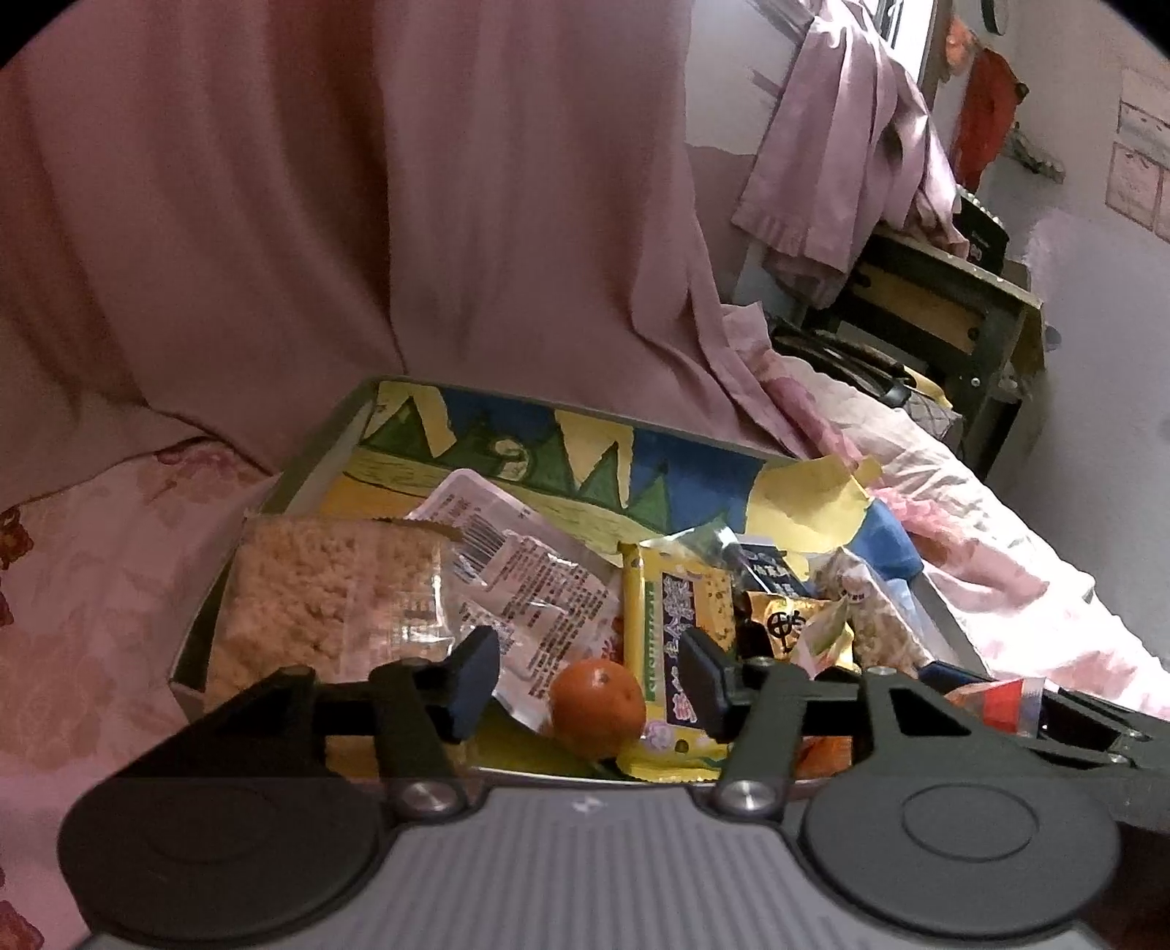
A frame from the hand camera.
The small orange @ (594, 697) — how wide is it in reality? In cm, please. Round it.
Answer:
That'd be about 3 cm.
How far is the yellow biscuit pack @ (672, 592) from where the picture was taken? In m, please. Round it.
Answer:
I'd estimate 0.23 m.
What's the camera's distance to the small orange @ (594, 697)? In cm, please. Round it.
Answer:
I'd say 16 cm.
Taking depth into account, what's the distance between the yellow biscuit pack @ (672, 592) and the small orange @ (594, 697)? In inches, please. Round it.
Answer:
Estimated: 3 in.
